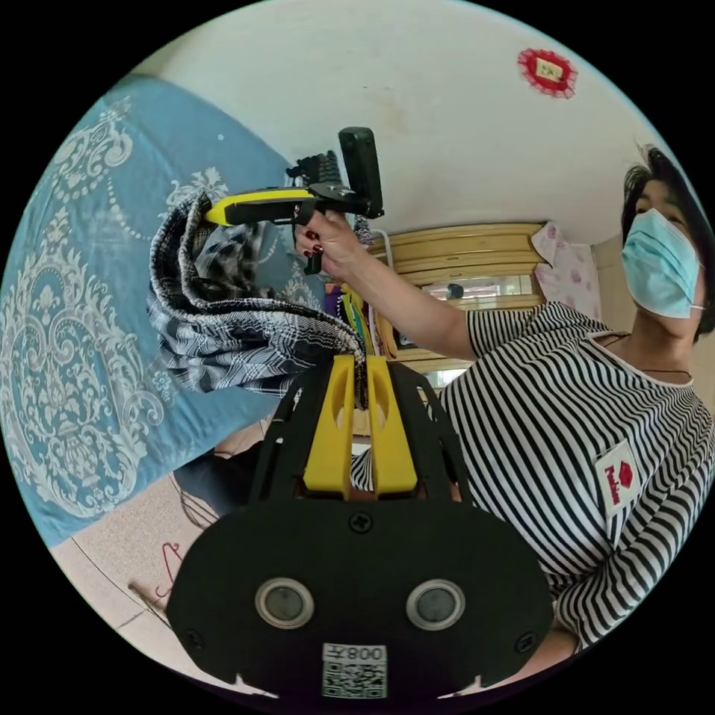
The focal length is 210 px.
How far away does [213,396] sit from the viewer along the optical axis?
0.508 m

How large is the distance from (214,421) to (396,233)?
2442mm

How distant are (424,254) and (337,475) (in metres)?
2.436

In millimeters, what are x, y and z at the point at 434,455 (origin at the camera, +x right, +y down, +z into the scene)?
(28, 35, 68)

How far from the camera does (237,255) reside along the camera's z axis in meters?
0.628

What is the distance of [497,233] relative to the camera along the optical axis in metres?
1.804

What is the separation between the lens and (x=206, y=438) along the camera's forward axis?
1.516ft

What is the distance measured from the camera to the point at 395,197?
4.664 feet

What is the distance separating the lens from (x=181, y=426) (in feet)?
1.316

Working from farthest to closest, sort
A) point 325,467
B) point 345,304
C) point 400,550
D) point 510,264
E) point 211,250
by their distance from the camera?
point 510,264
point 345,304
point 211,250
point 325,467
point 400,550

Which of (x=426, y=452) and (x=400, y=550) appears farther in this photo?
(x=426, y=452)

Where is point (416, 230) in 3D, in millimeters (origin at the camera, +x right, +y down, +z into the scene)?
(667, -1452, 2106)

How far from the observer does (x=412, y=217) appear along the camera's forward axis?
5.930ft

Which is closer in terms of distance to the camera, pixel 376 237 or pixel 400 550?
pixel 400 550

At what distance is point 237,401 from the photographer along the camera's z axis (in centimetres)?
58.6

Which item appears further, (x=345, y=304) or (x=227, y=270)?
(x=345, y=304)

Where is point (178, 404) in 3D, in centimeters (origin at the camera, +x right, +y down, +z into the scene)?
(-45.2, 11.3, 40.7)

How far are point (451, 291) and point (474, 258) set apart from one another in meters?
0.466

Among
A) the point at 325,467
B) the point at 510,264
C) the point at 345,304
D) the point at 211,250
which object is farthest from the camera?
the point at 510,264

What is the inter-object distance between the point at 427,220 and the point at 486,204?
0.636m

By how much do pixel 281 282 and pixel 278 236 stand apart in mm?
238

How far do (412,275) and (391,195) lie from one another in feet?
2.957

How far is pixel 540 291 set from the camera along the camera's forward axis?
1.711 m
